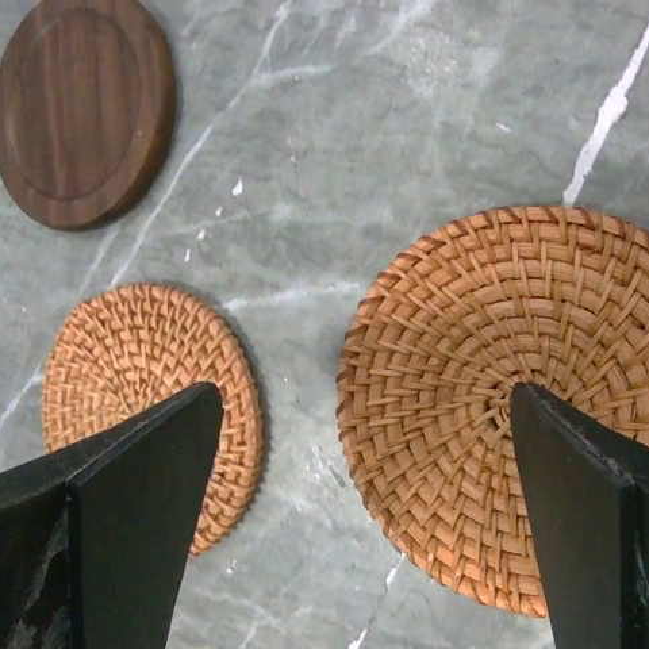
Looking at the dark brown coaster at 84,100 and the tan woven coaster at 542,296, the one closer to the robot's fingers is the tan woven coaster.
